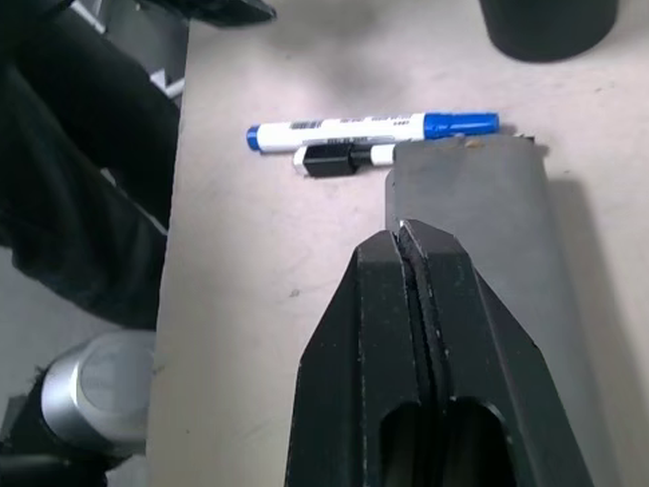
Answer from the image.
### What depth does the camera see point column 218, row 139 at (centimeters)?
29.9 centimeters

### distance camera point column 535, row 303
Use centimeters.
14.9 centimeters

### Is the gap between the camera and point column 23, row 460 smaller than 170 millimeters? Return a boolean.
False

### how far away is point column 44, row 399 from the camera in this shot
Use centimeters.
37.6 centimeters

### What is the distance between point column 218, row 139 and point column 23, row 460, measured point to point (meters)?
0.243 meters

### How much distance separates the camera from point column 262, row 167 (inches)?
10.9 inches

